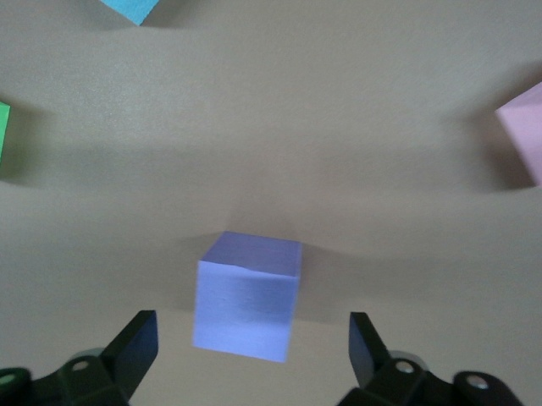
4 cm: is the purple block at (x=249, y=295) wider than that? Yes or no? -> yes
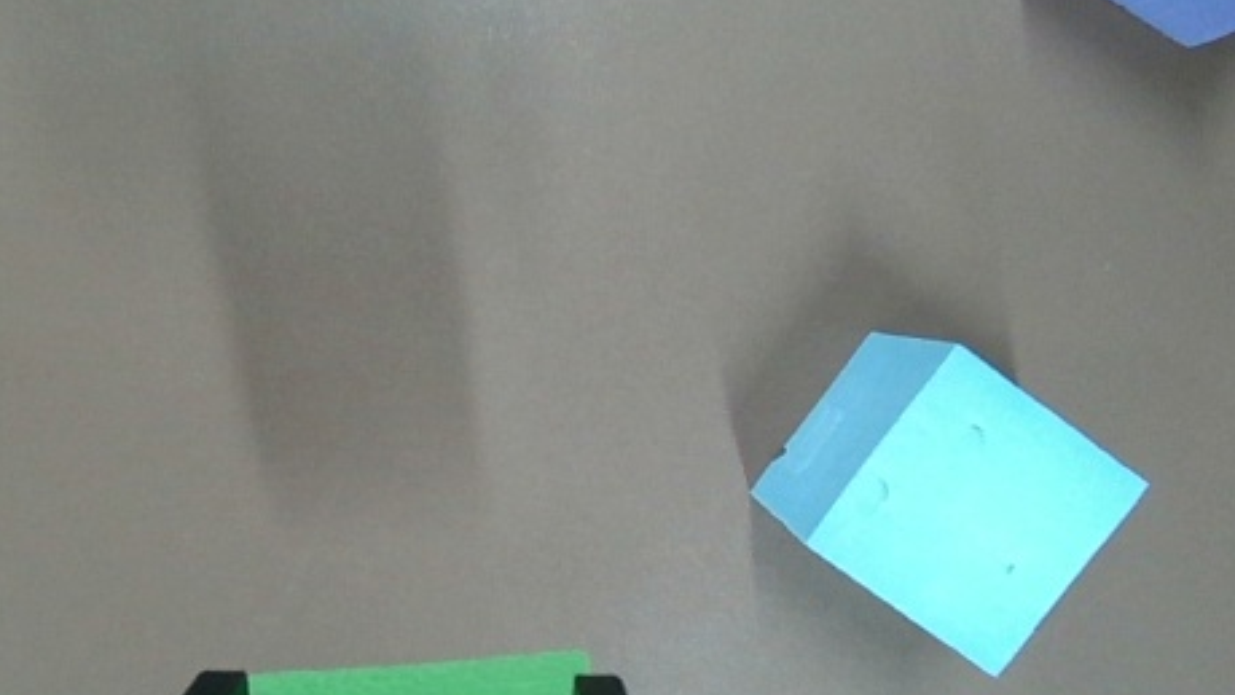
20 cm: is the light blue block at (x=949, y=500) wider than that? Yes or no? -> no
